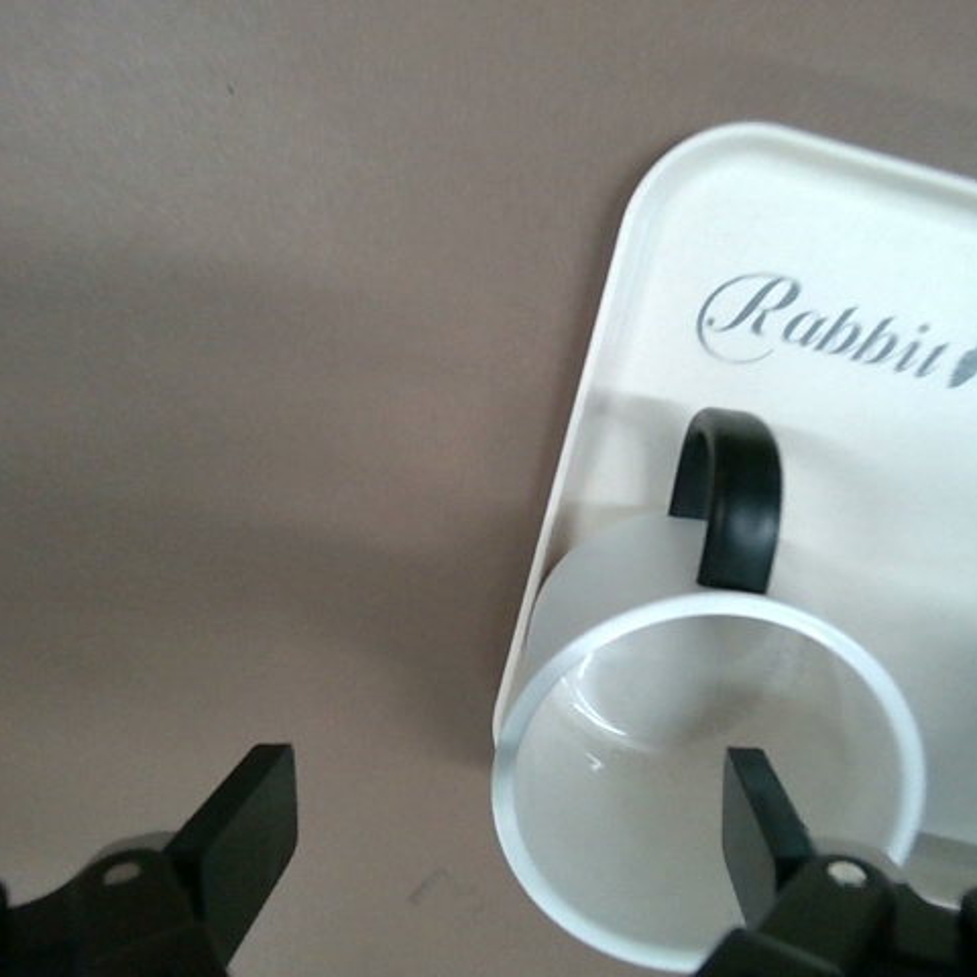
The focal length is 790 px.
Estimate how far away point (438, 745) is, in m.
0.27
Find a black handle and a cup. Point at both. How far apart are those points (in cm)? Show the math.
Black handle: pixel (729, 469), depth ≈ 17.4 cm
Cup: pixel (662, 662), depth ≈ 25.5 cm
Gap in the image plane ≈ 6.0 cm
Depth gap = 25.5 - 17.4 = 8.1 cm
Distance = √(gap in the image plane² + depth gap²) = √(6.0² + 8.1²) = 10.1 cm
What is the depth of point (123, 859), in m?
0.11
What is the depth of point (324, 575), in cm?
25.7
